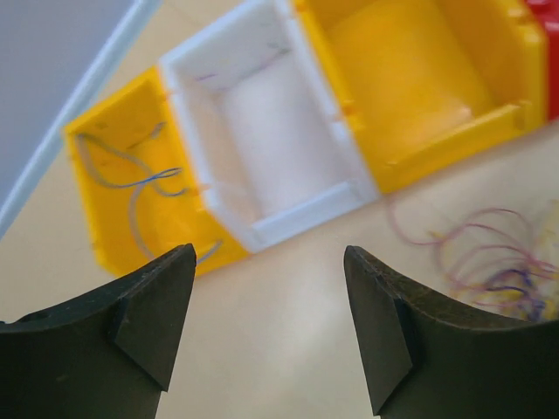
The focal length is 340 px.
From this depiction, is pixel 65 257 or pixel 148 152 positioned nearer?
pixel 148 152

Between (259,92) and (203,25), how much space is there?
112 millimetres

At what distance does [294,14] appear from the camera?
0.250 m

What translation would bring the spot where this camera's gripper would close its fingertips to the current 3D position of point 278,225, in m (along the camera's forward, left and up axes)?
(0.139, -0.003, 0.007)

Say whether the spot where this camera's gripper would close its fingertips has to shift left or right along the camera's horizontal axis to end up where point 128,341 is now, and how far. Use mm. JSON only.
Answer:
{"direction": "left", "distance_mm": 35}

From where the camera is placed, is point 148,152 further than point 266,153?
Yes

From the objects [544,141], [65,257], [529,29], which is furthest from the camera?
[65,257]

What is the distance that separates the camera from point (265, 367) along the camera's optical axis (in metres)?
0.322

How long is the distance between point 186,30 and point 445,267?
36.0cm

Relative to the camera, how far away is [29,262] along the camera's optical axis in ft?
1.442

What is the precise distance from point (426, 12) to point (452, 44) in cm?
3.8

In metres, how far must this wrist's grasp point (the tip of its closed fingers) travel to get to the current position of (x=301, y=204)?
0.134

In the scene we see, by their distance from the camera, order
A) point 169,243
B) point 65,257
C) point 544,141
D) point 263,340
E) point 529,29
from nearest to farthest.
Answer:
1. point 529,29
2. point 544,141
3. point 263,340
4. point 169,243
5. point 65,257

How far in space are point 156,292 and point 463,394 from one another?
0.088 m

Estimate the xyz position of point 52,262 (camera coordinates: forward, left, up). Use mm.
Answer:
(425, 288, -60)

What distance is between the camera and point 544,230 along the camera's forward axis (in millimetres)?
256

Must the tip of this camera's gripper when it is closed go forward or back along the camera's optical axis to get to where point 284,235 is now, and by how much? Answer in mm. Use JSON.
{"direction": "forward", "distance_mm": 142}

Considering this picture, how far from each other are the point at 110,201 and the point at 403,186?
275mm

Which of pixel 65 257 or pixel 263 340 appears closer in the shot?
pixel 263 340

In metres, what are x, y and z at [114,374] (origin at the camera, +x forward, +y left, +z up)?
(0.082, 0.041, -0.039)

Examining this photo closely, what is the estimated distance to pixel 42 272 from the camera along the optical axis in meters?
0.430

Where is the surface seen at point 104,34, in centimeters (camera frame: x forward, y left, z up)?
(41.0, 21.5, 21.8)

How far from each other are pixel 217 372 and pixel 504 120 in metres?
0.327

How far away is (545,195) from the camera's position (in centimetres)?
25.8

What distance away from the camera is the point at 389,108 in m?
0.296

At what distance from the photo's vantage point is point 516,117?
23.1 centimetres

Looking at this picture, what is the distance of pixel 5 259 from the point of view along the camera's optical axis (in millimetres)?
455
